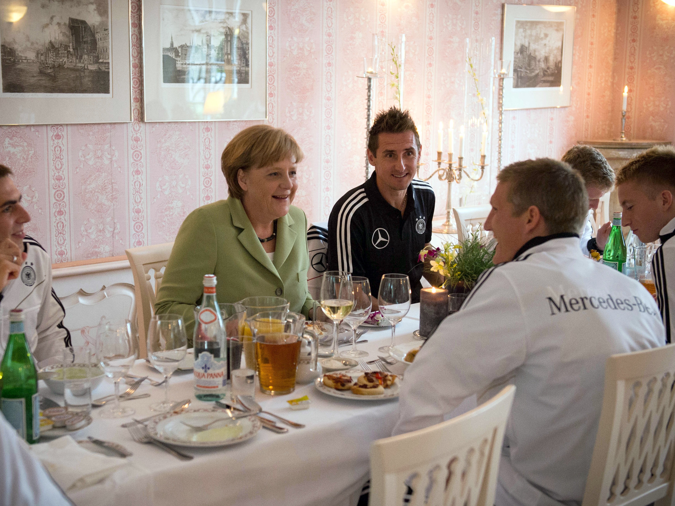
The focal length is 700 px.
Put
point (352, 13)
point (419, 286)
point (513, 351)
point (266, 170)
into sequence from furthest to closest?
point (352, 13)
point (419, 286)
point (266, 170)
point (513, 351)

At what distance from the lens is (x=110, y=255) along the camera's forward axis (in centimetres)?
357

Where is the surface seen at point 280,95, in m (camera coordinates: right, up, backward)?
(-0.34, 0.92, -4.11)

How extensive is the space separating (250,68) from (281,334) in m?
2.56

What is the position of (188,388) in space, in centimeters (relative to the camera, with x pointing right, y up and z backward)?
(-37, -33, -173)

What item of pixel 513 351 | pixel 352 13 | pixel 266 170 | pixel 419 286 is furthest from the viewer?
pixel 352 13

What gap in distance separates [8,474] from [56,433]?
534 millimetres

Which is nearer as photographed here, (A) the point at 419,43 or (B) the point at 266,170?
(B) the point at 266,170

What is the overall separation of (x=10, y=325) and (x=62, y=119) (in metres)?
2.14

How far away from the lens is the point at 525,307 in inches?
60.3

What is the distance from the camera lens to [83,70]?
3.28 meters

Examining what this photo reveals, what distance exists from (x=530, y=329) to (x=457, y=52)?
3892 millimetres

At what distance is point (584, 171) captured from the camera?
3.24m

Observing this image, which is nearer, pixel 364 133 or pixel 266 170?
pixel 266 170

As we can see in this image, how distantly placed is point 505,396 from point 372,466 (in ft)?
1.03

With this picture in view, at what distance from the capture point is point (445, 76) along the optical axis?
5011mm

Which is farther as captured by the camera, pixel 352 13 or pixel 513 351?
pixel 352 13

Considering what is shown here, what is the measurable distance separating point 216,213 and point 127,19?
148 cm

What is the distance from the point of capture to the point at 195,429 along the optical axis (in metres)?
1.45

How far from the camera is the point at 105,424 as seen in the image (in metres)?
1.49

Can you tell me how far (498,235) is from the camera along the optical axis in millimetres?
1816

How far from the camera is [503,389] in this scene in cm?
131

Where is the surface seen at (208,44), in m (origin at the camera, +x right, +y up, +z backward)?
(-0.69, 1.11, -3.72)
